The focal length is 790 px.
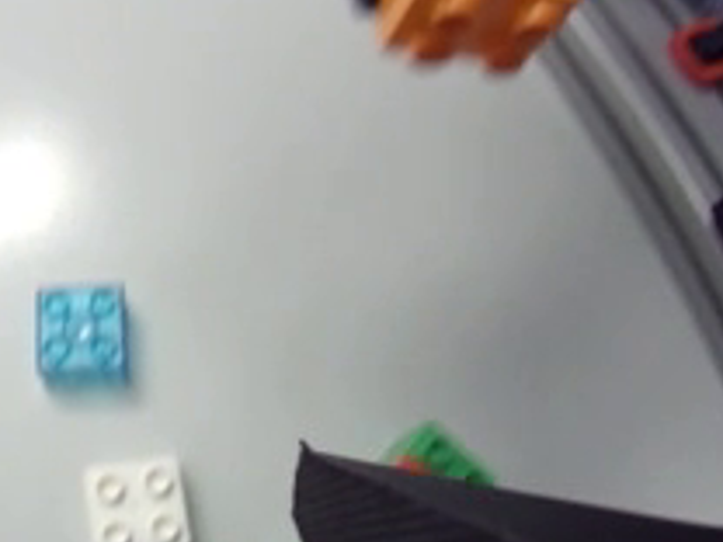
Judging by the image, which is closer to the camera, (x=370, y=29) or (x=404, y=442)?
(x=404, y=442)

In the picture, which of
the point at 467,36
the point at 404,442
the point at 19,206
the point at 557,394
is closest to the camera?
the point at 467,36

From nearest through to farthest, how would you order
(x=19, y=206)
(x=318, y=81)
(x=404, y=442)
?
(x=404, y=442)
(x=19, y=206)
(x=318, y=81)

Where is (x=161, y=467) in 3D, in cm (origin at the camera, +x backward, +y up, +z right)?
(-24.4, -6.4, -6.2)

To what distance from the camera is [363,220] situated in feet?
1.044

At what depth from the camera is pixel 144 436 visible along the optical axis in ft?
0.875

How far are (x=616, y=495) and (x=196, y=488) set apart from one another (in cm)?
16.8

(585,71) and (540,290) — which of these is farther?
(585,71)

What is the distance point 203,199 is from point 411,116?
101 millimetres

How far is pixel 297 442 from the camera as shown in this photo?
27.9cm

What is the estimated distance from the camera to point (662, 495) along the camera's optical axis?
1.006 ft

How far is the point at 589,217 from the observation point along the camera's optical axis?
1.132 ft

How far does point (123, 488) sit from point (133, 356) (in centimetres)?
5.5

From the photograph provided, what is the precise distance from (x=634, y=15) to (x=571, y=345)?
15.6 cm

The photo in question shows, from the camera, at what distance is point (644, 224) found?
0.350 meters

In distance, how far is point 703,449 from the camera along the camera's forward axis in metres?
0.319

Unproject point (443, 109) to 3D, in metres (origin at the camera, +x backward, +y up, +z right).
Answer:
(-0.348, 0.070, 0.039)

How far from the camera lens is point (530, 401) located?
12.08 inches

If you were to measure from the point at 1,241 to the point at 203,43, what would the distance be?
4.95 inches

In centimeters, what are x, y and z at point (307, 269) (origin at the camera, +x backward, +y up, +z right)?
(-30.5, 0.1, -2.1)

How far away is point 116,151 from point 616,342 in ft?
0.735

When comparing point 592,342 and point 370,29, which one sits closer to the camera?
point 592,342

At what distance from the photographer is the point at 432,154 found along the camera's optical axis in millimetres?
337
